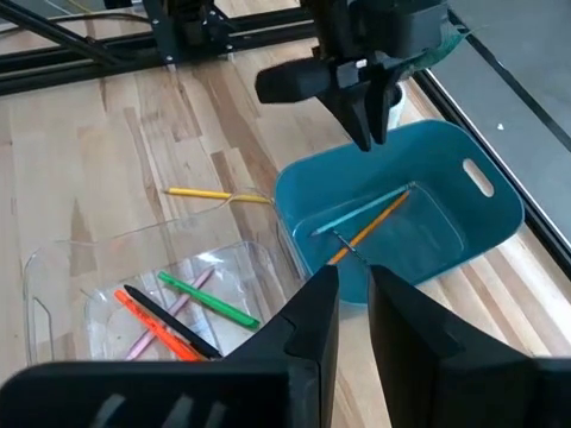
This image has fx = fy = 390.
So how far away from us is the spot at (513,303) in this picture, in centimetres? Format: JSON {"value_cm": 49.6}
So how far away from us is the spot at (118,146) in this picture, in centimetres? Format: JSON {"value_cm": 61.3}
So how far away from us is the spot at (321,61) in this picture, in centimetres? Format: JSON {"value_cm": 32.9}
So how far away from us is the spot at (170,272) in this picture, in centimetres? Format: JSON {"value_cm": 50.9}
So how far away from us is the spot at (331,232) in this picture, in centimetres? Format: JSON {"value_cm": 54.5}
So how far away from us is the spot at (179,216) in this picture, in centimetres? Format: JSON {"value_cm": 55.0}
